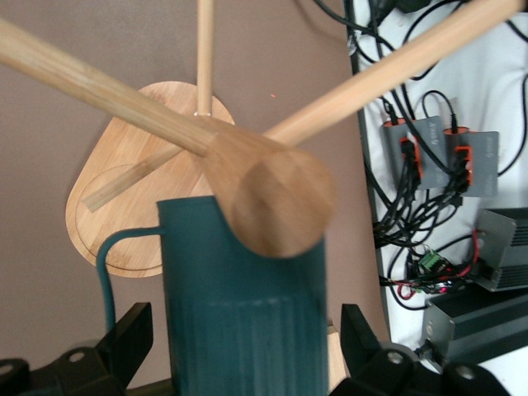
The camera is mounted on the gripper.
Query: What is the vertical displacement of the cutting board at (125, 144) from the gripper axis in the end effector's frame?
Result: 0.104 metres up
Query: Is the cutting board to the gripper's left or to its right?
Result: left
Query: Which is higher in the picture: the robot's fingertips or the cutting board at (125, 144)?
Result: the cutting board at (125, 144)
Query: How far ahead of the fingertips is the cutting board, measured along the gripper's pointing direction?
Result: 0.157 metres
